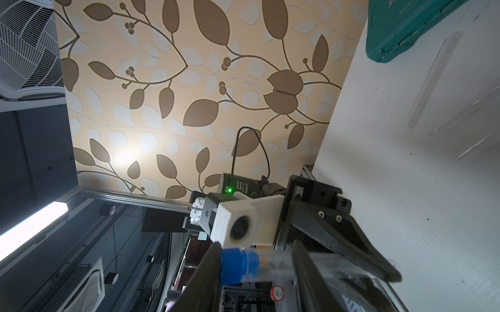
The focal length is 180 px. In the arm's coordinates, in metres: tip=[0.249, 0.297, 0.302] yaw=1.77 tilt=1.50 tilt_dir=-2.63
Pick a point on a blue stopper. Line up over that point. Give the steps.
Blue stopper: pixel (237, 265)
Where the gripper would land: (255, 252)
Gap right in the picture: about 0.003 m
Gap up in the picture: about -0.008 m
Picture right, in the arm's axes = (cos(yaw), sin(yaw)) = (cos(1.77), sin(1.77)) = (-0.198, 0.980)
Picture up, in the arm's axes = (-sin(yaw), cos(yaw)) = (-0.980, -0.198)
Move = gap right * picture right + gap up * picture up = 0.003 * (-0.198, 0.980) + (-0.008) * (-0.980, -0.198) = (0.007, 0.005) m
New position = tip + move = (0.249, 0.297) + (0.007, 0.005) = (0.256, 0.302) m
Length of the move = sqrt(0.007^2 + 0.005^2) = 0.009 m
Lined up already (within 0.02 m)? 0.009 < 0.02, so yes
